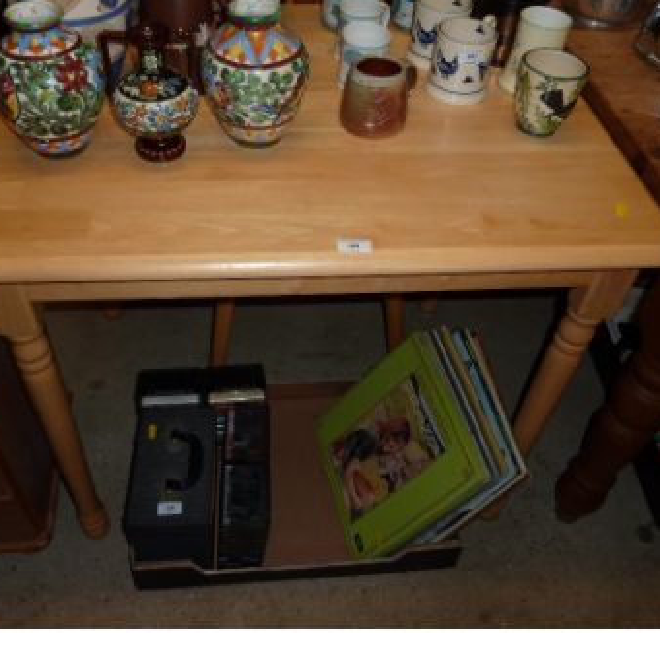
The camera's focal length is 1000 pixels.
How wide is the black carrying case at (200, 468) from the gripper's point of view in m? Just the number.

0.23

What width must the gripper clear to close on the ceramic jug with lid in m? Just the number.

0.11

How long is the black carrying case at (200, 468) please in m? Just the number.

0.32

